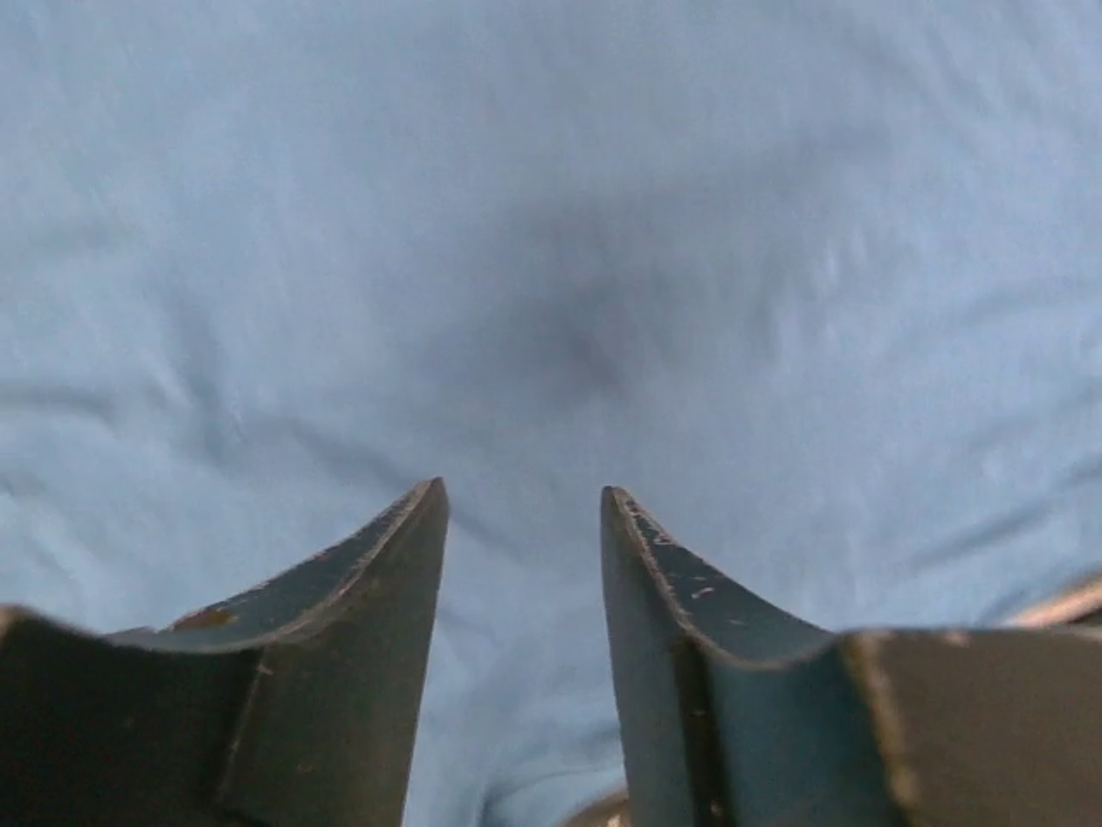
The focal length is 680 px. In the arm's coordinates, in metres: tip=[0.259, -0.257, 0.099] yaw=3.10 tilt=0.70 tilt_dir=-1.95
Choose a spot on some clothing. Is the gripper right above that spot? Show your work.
Clothing: pixel (748, 262)
Where the gripper would land: (466, 417)
Gap right in the picture: about 0.099 m
Gap up in the picture: about 0.052 m
Picture right, in the arm's axes = (cos(yaw), sin(yaw)) = (cos(3.10), sin(3.10)) = (-0.999, 0.042)
Picture up, in the arm's axes = (-sin(yaw), cos(yaw)) = (-0.042, -0.999)
Move = gap right * picture right + gap up * picture up = 0.099 * (-0.999, 0.042) + 0.052 * (-0.042, -0.999) = (-0.101, -0.048) m
Target = tip + move = (0.259, -0.257) + (-0.101, -0.048) = (0.158, -0.305) m
Distance to move = sqrt((-0.101)^2 + (-0.048)^2) = 0.112 m
Lined up (within 0.02 m)? 0.112 >= 0.02, so no
